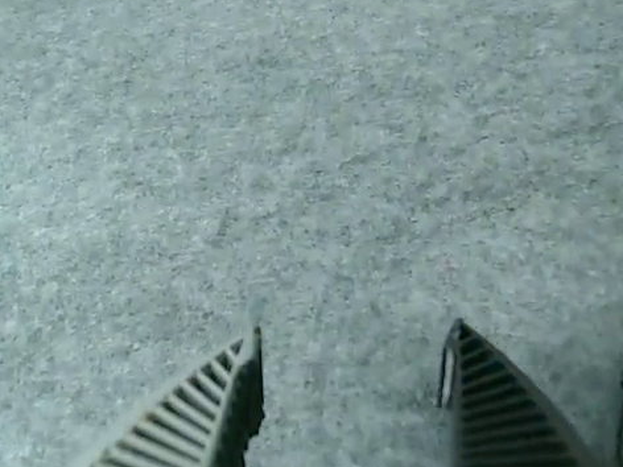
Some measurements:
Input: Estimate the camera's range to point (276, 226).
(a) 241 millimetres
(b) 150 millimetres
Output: a
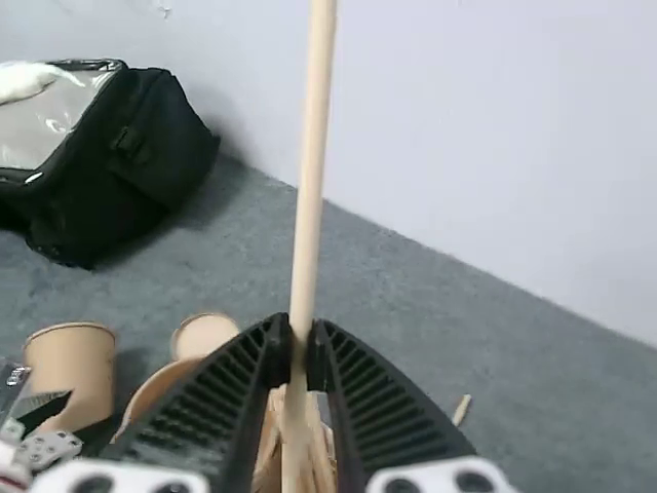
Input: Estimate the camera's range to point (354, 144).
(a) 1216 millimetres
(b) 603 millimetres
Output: b
